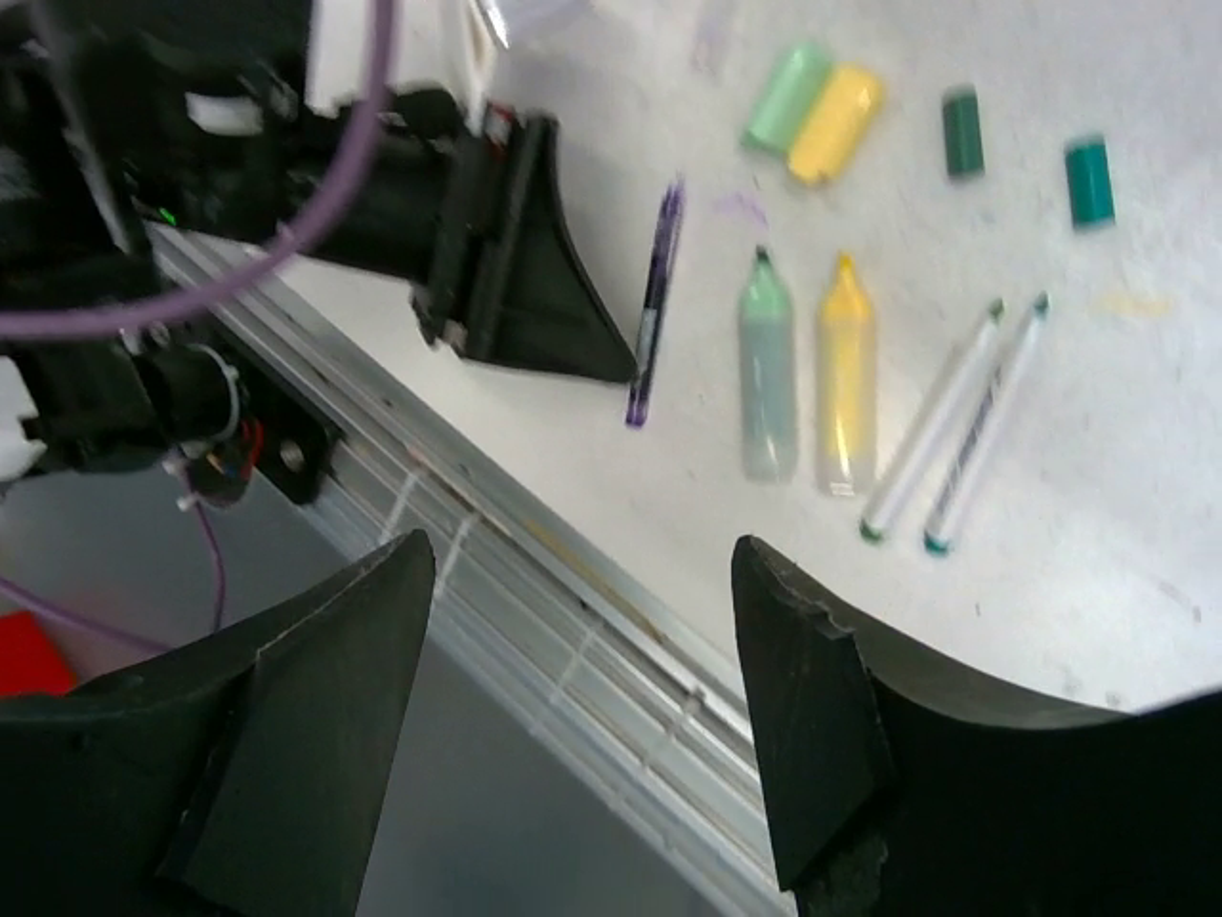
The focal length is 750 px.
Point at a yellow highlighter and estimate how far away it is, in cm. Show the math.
Location: (850, 371)
Edges: (845, 253), (845, 495)
Apparent size = 495 − 253 = 242 px
Actual size ≈ 10.6 cm
Distance from the camera = focal length × actual size / apparent size = 750 × 10.6 / 242 = 32.9 cm
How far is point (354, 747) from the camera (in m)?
0.11
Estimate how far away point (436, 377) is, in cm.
44.1
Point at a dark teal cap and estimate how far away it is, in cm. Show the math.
Location: (961, 128)
Edges: (958, 89), (966, 178)
Apparent size = √((966 − 958)² + (178 − 89)²) = 89 px
Actual size ≈ 3.4 cm
Distance from the camera = focal length × actual size / apparent size = 750 × 3.4 / 89 = 28.7 cm
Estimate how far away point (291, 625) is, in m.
0.10
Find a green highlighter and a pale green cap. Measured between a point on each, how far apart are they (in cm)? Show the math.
Green highlighter: pixel (766, 362), depth ≈ 33.3 cm
Pale green cap: pixel (785, 98), depth ≈ 30.6 cm
Gap in the image plane ≈ 10.5 cm
Depth gap = 33.3 − 30.6 = 2.7 cm
Straight-line distance = √(gap in the image plane² + depth gap²) = √(10.5² + 2.7²) = 10.8 cm
